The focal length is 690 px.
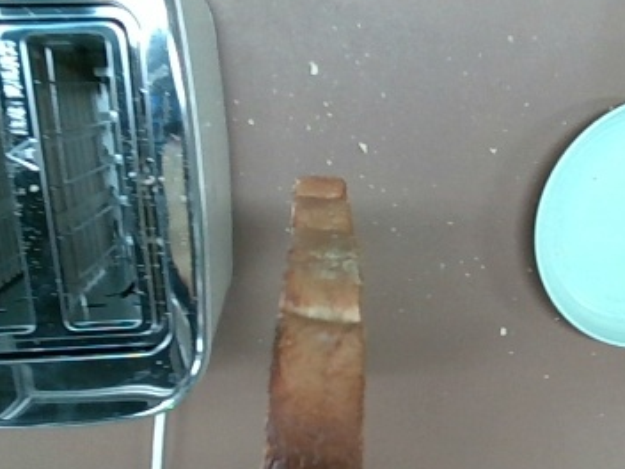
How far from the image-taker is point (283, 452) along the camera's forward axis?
118 mm

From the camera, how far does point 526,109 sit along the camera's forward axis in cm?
51.2

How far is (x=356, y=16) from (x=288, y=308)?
39.7 cm

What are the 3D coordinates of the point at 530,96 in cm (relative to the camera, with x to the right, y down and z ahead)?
(16.2, -10.2, 51.0)

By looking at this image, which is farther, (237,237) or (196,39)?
(237,237)

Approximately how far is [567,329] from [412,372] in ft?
0.435

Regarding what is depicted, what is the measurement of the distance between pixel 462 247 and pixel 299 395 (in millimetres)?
430

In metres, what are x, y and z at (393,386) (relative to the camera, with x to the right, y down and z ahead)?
(0.067, 0.125, 0.555)

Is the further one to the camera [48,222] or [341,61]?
[341,61]

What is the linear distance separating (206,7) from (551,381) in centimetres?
39.3

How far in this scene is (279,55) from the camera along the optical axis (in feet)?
1.635

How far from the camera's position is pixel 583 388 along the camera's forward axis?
0.563m

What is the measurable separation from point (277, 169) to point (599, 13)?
26.0 centimetres

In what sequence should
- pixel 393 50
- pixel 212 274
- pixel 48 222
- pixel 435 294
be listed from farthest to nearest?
1. pixel 435 294
2. pixel 393 50
3. pixel 212 274
4. pixel 48 222

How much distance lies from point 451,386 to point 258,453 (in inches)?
6.72

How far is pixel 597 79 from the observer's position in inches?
20.05

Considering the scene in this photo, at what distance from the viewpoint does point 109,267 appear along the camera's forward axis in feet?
1.192

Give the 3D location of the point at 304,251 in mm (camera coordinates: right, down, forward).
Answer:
(-2, 4, 152)

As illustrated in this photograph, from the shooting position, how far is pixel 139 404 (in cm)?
35.5

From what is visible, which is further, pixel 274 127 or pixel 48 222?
pixel 274 127

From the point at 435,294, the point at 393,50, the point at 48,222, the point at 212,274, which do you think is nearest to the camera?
the point at 48,222

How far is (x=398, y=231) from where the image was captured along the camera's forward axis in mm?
528

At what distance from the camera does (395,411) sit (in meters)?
0.560
